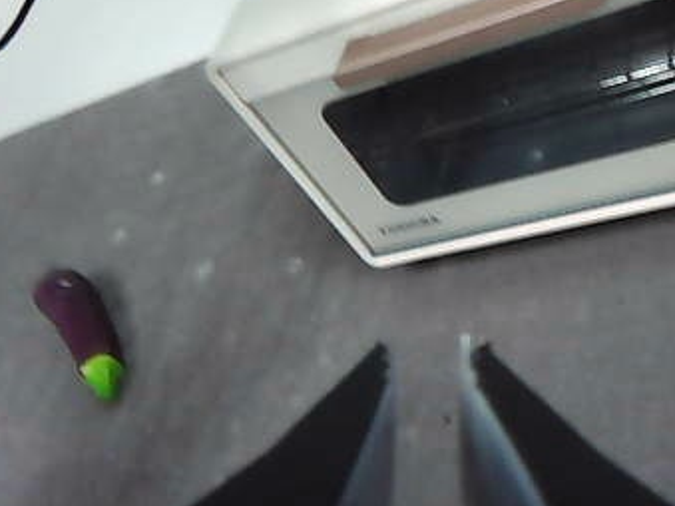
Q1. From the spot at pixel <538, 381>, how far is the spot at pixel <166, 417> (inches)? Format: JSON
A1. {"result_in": 10.8}

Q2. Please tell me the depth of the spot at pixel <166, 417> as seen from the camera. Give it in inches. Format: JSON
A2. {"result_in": 24.9}

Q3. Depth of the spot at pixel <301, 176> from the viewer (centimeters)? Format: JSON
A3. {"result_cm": 52.4}

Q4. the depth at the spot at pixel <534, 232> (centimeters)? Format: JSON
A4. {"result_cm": 51.2}

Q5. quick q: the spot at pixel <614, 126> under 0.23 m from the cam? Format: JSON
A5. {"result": false}

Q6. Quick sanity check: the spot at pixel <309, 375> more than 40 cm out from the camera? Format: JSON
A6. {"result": true}

